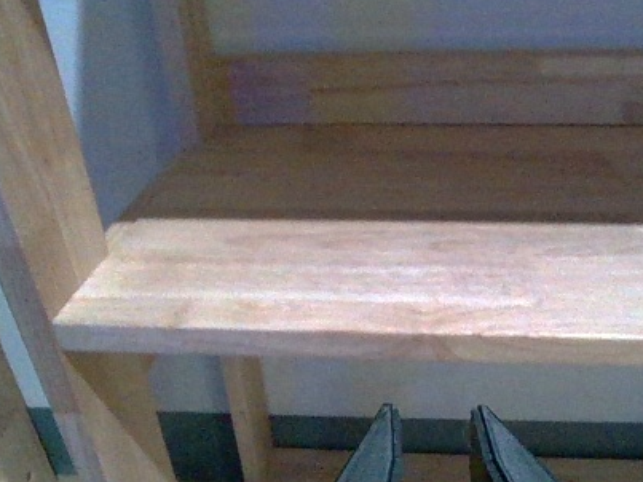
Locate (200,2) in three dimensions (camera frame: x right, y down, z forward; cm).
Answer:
(-9.4, -18.7, 52.4)

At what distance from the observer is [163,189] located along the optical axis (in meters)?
0.454

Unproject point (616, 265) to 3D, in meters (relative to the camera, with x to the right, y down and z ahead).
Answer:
(0.155, 0.013, 0.322)

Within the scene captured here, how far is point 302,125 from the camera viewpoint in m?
0.551

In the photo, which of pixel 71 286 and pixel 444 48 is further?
pixel 444 48

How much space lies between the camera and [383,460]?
3.19 inches

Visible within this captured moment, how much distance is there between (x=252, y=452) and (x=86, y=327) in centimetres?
44.5

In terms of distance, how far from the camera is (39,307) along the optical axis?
1.019 feet

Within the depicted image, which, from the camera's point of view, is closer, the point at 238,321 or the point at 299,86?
the point at 238,321

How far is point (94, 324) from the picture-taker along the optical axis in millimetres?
310

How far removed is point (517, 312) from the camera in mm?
292

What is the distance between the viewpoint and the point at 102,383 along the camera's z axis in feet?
1.173

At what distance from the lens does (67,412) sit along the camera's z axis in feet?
1.119

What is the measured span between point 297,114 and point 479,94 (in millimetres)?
153

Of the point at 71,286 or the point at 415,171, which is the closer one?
the point at 71,286

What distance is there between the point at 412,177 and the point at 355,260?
0.394ft

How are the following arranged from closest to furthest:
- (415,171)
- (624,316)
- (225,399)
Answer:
(624,316) < (415,171) < (225,399)

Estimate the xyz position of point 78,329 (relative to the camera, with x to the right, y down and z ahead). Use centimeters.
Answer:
(-11.6, 4.3, 31.2)

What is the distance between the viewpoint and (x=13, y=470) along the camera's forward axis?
2.468 ft

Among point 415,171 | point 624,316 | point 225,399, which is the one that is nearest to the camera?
point 624,316

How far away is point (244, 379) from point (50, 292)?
0.386 metres

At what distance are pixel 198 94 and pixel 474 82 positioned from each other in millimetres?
222
